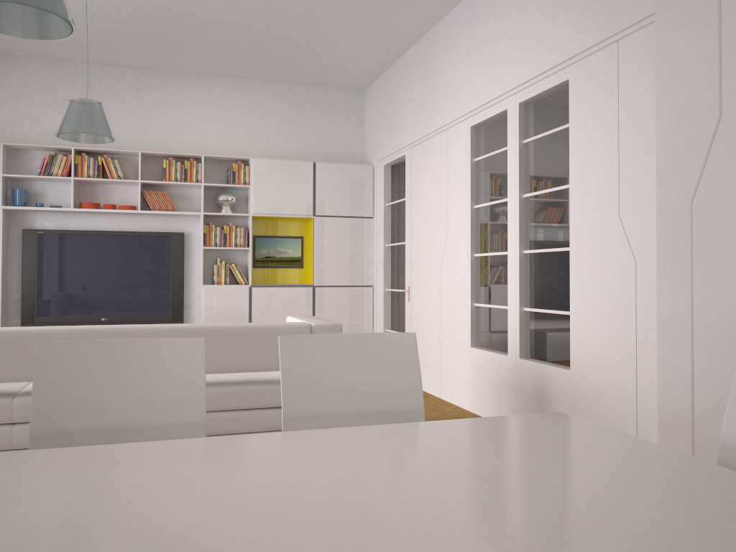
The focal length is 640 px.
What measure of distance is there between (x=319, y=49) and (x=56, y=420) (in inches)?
220

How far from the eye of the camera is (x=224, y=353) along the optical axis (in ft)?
11.3

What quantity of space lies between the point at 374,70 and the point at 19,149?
13.0ft

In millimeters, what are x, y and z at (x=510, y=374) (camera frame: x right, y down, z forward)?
(1047, 818, 4678)

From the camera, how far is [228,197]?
7261 millimetres

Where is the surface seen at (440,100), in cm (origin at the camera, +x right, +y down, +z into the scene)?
(68, -150, 590)

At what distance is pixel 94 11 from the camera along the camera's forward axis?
5.74 m

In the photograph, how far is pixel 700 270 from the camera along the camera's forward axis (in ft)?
9.28

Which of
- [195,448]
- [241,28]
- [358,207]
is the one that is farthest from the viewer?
[358,207]

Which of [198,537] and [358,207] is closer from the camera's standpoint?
[198,537]

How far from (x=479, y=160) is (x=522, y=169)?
2.36 ft

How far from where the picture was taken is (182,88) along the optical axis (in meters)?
7.47

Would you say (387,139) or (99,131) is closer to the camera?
(99,131)

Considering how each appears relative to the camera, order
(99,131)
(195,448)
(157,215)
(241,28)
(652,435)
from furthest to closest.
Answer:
(157,215), (241,28), (99,131), (652,435), (195,448)

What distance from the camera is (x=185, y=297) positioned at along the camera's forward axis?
7.34 meters

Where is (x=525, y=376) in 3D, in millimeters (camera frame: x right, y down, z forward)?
(1107, 806, 4491)

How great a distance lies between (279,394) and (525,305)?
197cm

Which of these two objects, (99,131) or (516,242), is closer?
(516,242)

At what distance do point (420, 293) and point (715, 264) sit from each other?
373cm

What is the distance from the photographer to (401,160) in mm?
7095

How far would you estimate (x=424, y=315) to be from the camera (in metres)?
6.23

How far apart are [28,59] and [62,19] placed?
4.71m

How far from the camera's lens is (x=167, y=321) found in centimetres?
722
